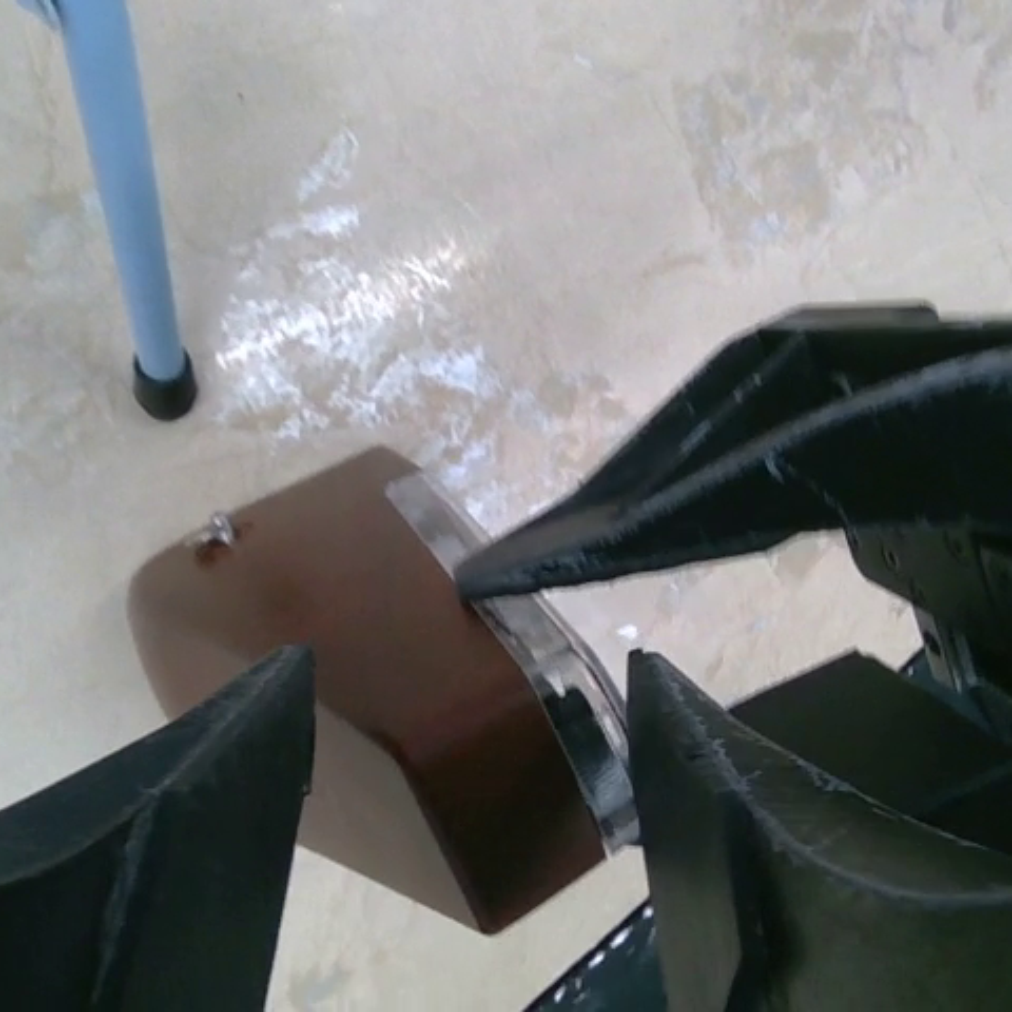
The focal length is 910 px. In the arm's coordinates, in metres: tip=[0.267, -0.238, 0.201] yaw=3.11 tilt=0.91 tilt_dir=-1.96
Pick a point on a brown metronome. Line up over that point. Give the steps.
Brown metronome: pixel (466, 806)
Spot straight below the gripper: (443, 652)
Offset right in the picture ≈ -0.002 m
Offset up in the picture ≈ -0.022 m
Picture right, in the arm's axes = (cos(yaw), sin(yaw)) = (cos(3.11), sin(3.11)) = (-1.000, 0.032)
Picture up, in the arm's axes = (-sin(yaw), cos(yaw)) = (-0.032, -1.000)
Move = offset right × picture right + offset up × picture up = -0.002 × (-1.000, 0.032) + (-0.022) × (-0.032, -1.000) = (0.003, 0.022) m
Goal = tip + move = (0.267, -0.238) + (0.003, 0.022) = (0.270, -0.216) m
Length of the move = √(0.003² + 0.022²) = 0.022 m
Already lined up (within 0.02 m)? 0.022 ≥ 0.02, so no
